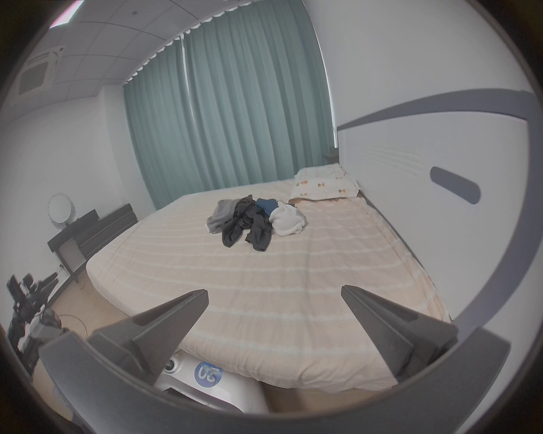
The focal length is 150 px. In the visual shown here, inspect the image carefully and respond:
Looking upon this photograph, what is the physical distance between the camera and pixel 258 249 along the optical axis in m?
0.551

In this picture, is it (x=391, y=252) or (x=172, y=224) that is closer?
(x=391, y=252)

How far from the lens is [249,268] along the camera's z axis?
0.475 metres

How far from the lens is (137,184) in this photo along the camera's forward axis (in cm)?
217.7

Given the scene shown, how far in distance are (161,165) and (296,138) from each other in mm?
2215

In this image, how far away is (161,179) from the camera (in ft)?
7.197

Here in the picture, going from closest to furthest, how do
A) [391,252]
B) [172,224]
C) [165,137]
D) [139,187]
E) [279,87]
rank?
[391,252] → [172,224] → [279,87] → [165,137] → [139,187]

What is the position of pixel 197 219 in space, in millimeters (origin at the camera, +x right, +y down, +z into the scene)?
(-510, 15, 955)

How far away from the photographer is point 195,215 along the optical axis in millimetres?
1029

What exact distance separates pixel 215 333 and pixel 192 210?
1.097 meters

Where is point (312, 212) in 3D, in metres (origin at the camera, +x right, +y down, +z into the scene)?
(0.213, -0.022, 0.734)

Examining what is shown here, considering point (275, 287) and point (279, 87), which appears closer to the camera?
point (275, 287)

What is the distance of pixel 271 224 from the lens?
26.32 inches

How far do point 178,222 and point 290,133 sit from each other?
4.798 ft

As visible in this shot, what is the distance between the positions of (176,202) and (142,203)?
1.579 metres

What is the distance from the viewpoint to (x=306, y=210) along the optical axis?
2.495ft

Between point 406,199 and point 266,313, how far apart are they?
0.531 m

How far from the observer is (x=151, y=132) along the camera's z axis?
179.1 cm

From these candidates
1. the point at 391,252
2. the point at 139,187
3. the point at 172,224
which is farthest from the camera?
the point at 139,187

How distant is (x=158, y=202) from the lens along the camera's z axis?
8.110 feet

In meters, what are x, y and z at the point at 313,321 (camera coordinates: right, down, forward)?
(0.095, 0.234, 0.280)

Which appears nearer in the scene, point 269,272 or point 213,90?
point 269,272

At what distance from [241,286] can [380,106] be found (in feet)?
2.732
